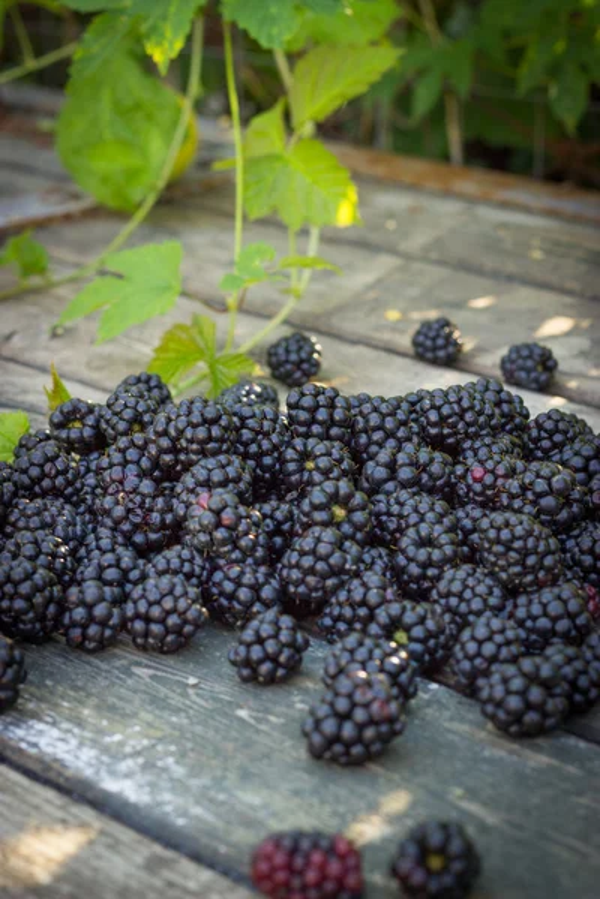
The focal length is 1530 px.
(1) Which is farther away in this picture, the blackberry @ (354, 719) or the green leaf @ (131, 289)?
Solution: The green leaf.
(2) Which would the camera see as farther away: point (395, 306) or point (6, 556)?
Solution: Point (395, 306).
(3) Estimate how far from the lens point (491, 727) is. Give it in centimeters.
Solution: Approximately 37.2 centimetres.
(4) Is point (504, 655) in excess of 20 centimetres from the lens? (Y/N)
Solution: Y.
